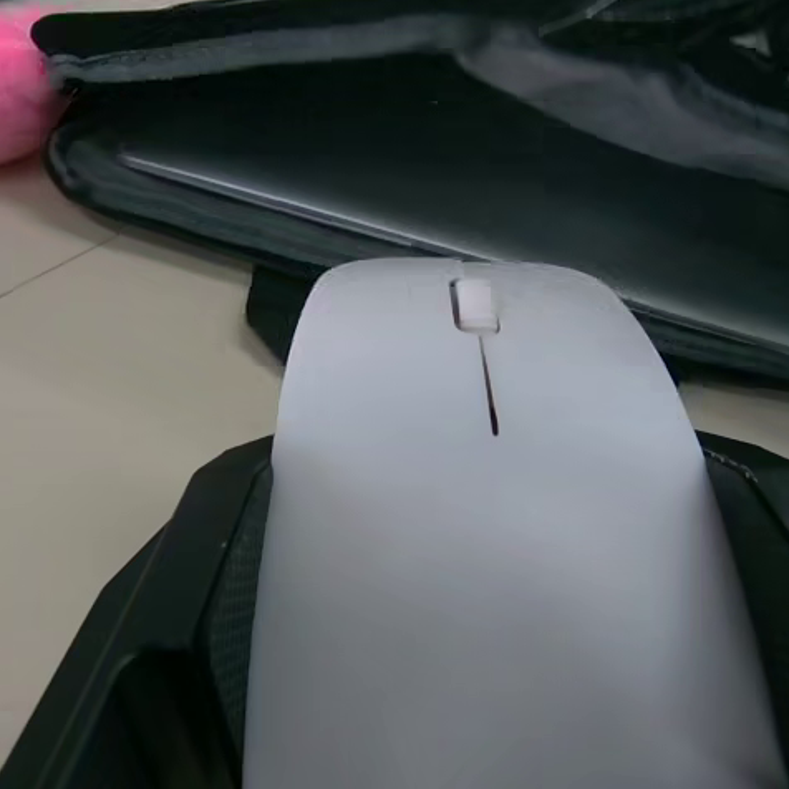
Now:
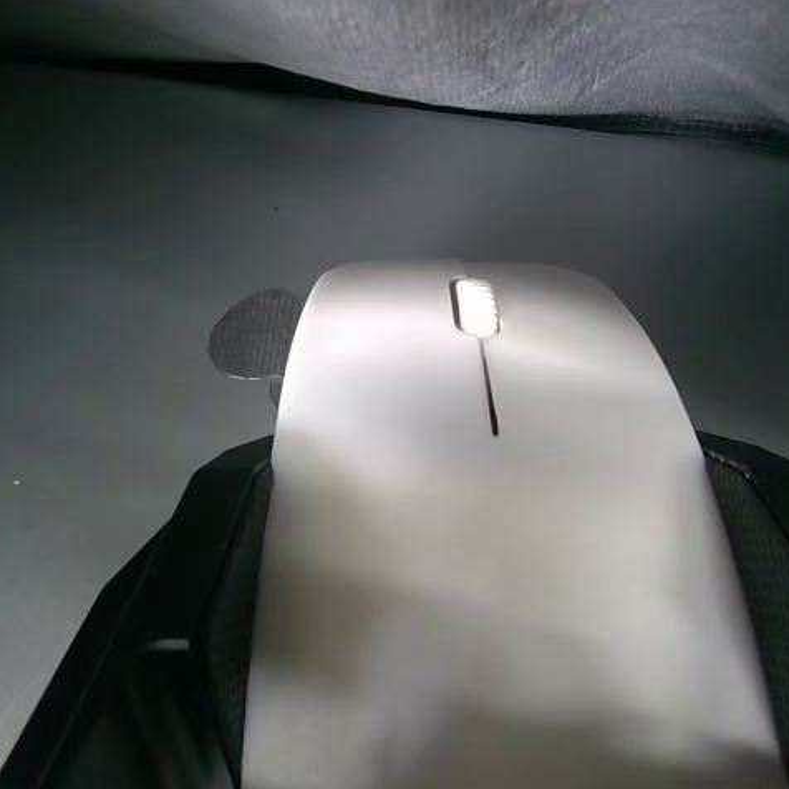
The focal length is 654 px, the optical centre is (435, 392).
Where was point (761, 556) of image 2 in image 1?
on the gripper
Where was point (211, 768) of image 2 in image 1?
on the gripper
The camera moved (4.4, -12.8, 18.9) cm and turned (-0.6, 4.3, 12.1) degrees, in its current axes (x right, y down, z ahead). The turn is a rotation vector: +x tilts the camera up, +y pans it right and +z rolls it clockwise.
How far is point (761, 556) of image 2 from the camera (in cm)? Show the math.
In image 1: it moves with the camera, so can't triangulate
Depth ≈ 7.2 cm
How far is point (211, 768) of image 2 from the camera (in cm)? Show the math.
In image 1: it moves with the camera, so can't triangulate
Depth ≈ 6.2 cm
